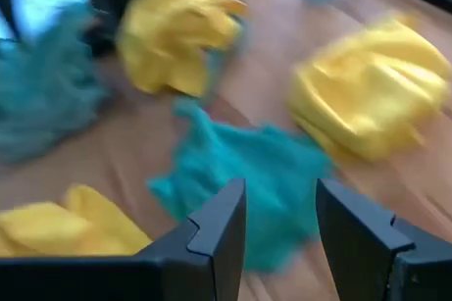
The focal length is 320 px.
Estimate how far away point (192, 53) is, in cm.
42.9
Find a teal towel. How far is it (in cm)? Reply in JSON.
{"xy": [267, 156], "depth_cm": 32.5}
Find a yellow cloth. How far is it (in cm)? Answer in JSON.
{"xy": [177, 24], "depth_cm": 43.1}
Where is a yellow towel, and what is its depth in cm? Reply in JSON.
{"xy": [372, 85], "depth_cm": 34.4}
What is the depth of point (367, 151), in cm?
31.8
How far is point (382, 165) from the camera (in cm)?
33.7
